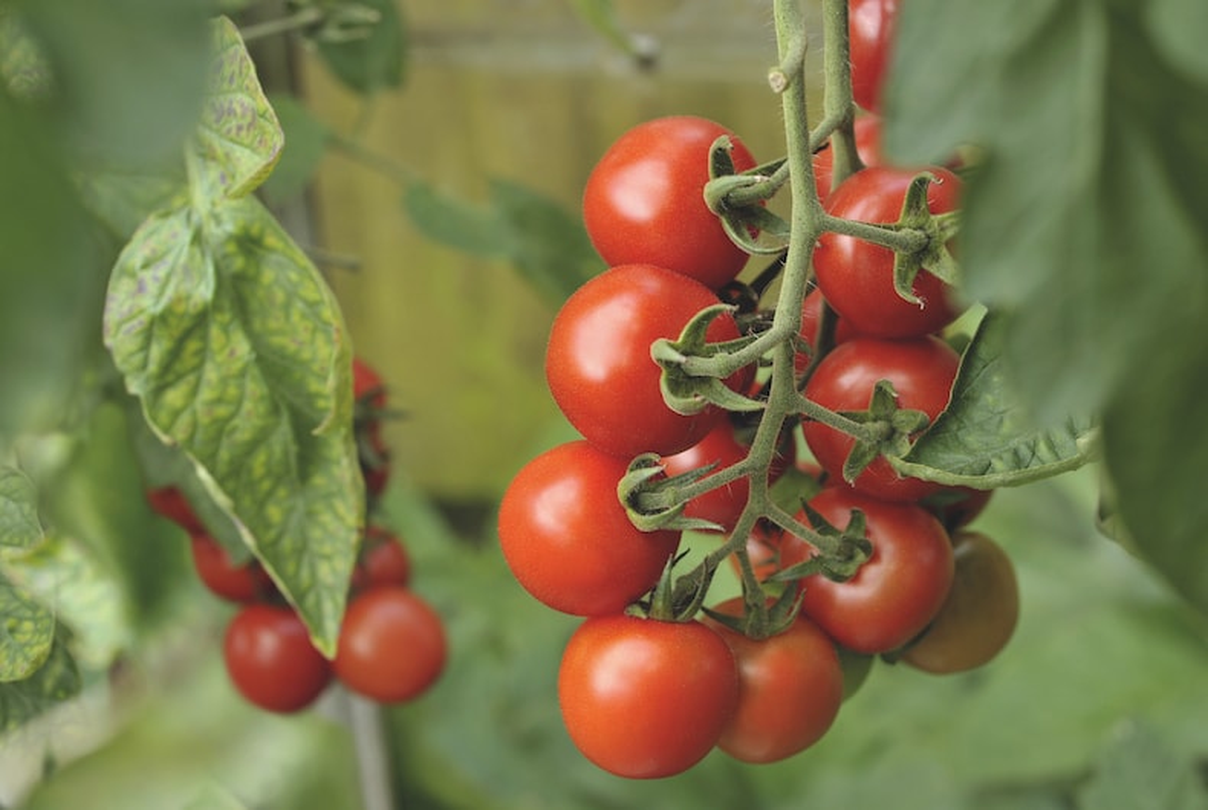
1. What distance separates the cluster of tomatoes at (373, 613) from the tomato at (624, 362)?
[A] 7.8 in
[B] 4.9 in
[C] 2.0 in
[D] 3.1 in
[A] 7.8 in
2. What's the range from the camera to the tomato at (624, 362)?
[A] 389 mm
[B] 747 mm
[A] 389 mm
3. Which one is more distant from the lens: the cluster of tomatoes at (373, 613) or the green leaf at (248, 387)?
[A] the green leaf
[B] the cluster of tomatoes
[B] the cluster of tomatoes
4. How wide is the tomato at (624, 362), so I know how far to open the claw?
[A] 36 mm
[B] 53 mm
[A] 36 mm
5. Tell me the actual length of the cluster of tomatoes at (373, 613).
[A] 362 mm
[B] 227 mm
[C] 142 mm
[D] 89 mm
[D] 89 mm
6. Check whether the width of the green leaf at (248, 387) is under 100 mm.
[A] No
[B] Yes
[B] Yes
